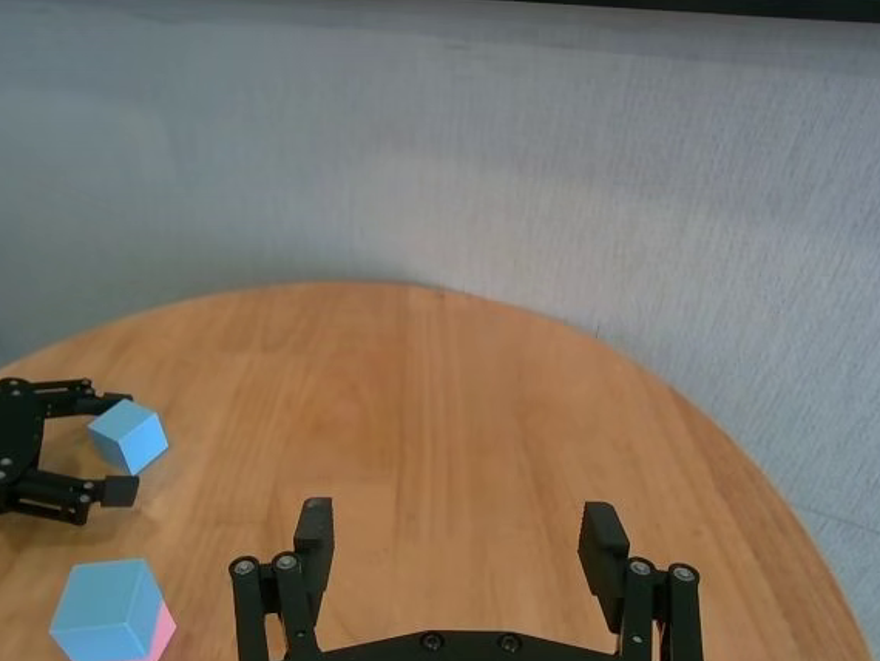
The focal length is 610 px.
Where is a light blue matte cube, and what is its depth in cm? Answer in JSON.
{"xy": [128, 436], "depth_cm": 36.8}
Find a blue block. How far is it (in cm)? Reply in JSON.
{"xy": [104, 620], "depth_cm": 23.9}
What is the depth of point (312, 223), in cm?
59.9
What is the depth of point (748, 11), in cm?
32.3
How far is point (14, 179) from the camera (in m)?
0.816
